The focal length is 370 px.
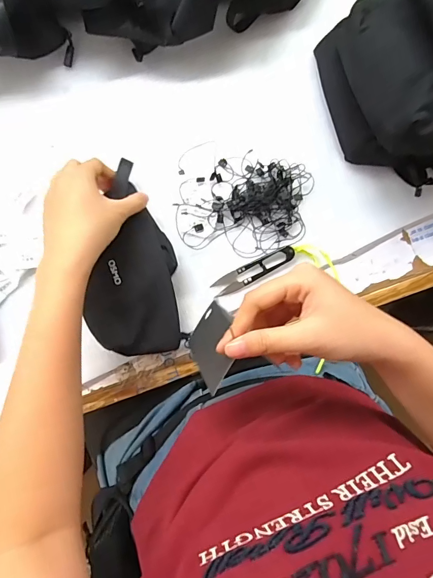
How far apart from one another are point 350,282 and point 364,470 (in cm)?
22.9

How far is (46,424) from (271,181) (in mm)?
340

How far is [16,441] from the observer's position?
0.923ft

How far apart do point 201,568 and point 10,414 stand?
0.576ft

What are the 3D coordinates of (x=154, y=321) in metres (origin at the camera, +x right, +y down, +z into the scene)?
(-0.065, 0.034, 0.396)

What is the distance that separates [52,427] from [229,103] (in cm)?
40.5

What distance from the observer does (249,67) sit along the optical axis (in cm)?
47.7

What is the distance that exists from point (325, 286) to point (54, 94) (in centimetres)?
41.9

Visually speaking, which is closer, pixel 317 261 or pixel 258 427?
pixel 258 427

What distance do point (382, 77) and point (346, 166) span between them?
0.354ft

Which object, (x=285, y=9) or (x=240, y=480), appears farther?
(x=285, y=9)

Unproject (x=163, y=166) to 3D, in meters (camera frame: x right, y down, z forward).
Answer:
(-0.064, -0.147, 0.449)

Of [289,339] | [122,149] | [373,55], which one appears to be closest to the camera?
[289,339]

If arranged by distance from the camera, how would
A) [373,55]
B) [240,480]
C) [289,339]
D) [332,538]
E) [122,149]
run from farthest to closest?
[122,149]
[373,55]
[240,480]
[289,339]
[332,538]

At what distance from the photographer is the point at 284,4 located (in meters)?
0.475

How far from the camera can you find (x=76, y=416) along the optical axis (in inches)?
12.60

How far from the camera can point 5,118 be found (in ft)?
1.507

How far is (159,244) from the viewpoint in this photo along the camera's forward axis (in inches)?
15.62

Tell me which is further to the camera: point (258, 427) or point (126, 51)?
point (126, 51)

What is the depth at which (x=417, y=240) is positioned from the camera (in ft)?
1.480

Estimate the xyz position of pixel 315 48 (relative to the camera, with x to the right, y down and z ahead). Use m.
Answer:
(0.125, -0.306, 0.473)

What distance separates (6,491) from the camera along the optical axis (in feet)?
0.884

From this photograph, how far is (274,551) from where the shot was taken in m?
0.220
